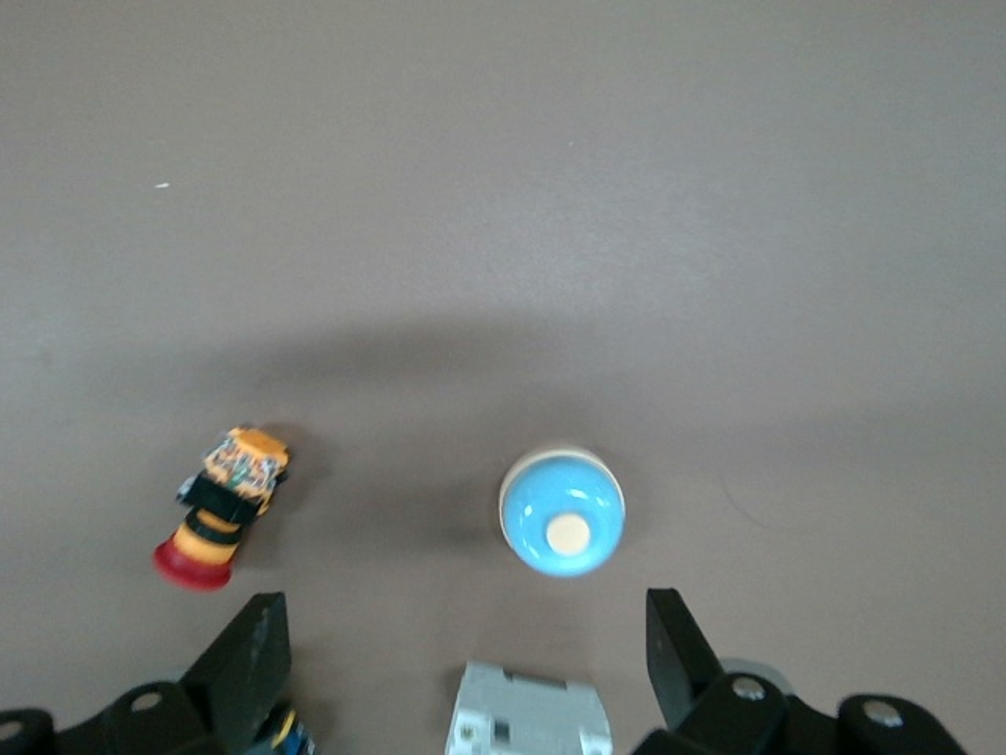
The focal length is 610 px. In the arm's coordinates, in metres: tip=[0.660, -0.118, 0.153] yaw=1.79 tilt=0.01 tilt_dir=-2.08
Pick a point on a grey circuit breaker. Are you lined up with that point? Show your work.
Grey circuit breaker: pixel (525, 716)
Going straight down, the gripper lands at: (485, 462)
Gap right in the image ≈ 0.018 m
Gap up in the image ≈ -0.120 m
Image right, in the arm's axes = (cos(yaw), sin(yaw)) = (cos(1.79), sin(1.79)) = (-0.217, 0.976)
Image up, in the arm's axes = (-sin(yaw), cos(yaw)) = (-0.976, -0.217)
Move = gap right × image right + gap up × image up = 0.018 × (-0.217, 0.976) + (-0.120) × (-0.976, -0.217) = (0.113, 0.044) m
Target = tip + move = (0.660, -0.118) + (0.113, 0.044) = (0.773, -0.074) m
Length of the move = √(0.113² + 0.044²) = 0.121 m
Lined up (within 0.02 m)? 0.121 ≥ 0.02, so no
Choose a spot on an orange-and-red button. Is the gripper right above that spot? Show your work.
Orange-and-red button: pixel (219, 505)
Going straight down, the gripper lands at: (485, 462)
Gap right in the image ≈ -0.128 m
Gap up in the image ≈ -0.013 m
Image right, in the arm's axes = (cos(yaw), sin(yaw)) = (cos(1.79), sin(1.79)) = (-0.217, 0.976)
Image up, in the arm's axes = (-sin(yaw), cos(yaw)) = (-0.976, -0.217)
Move = gap right × image right + gap up × image up = -0.128 × (-0.217, 0.976) + (-0.013) × (-0.976, -0.217) = (0.040, -0.122) m
Target = tip + move = (0.660, -0.118) + (0.040, -0.122) = (0.700, -0.240) m
Length of the move = √(0.040² + (-0.122)²) = 0.128 m
Lined up (within 0.02 m)? 0.128 ≥ 0.02, so no
